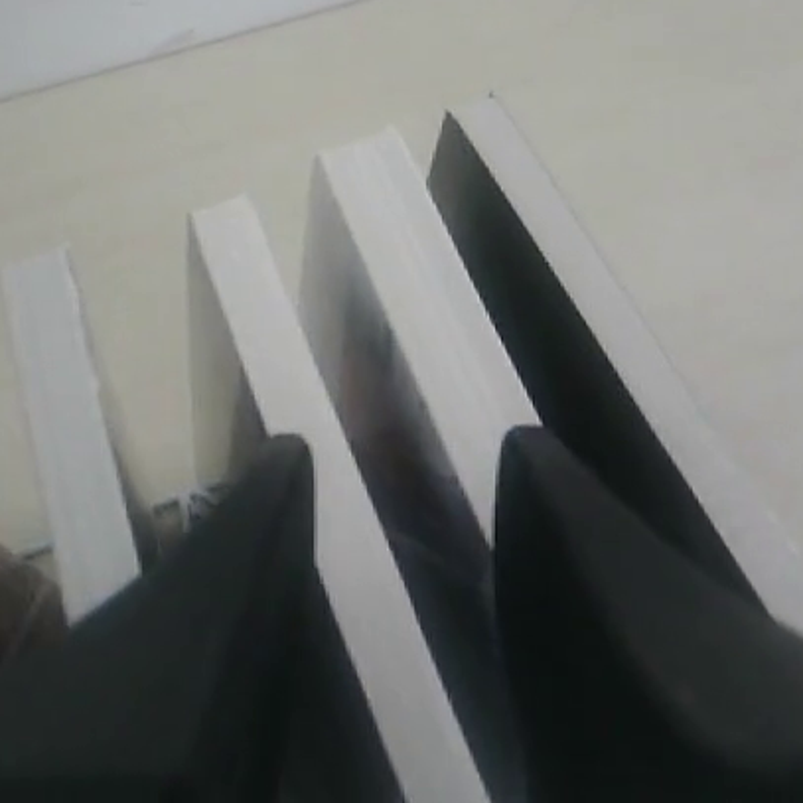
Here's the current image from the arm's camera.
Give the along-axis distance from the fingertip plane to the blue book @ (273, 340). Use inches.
2.2 inches

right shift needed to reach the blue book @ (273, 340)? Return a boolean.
false

